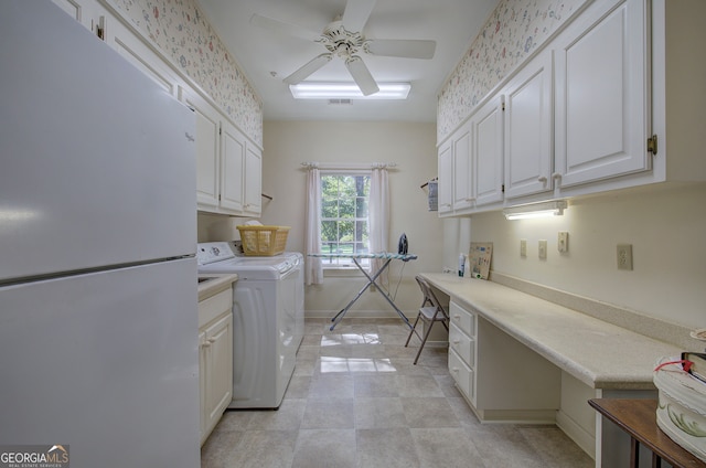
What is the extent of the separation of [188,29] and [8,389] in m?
1.99

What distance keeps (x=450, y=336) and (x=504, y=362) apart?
0.48 meters

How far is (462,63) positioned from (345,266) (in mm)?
2573

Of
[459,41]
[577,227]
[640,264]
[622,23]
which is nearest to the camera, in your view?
[622,23]

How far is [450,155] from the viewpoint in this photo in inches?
101

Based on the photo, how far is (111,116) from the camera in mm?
593

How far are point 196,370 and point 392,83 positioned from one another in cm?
281

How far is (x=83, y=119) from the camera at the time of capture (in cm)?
53

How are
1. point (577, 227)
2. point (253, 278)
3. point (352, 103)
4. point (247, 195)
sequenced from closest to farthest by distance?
point (577, 227)
point (253, 278)
point (247, 195)
point (352, 103)

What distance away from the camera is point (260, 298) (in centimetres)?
181

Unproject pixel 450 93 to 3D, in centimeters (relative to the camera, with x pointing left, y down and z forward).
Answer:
(-90, -130, 264)

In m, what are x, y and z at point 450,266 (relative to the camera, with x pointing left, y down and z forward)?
(-1.18, 0.39, 3.43)

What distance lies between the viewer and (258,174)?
3021 mm

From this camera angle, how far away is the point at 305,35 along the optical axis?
1849 mm

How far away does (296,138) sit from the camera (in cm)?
376

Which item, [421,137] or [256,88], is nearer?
[256,88]

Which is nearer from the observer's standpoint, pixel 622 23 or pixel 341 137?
pixel 622 23

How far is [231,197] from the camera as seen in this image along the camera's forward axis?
7.41 ft

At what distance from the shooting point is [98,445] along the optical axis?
56cm

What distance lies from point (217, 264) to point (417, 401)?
1668 mm

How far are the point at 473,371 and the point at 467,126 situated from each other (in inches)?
68.7

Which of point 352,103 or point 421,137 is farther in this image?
point 421,137

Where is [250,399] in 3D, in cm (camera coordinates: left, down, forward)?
(65, 106, 183)
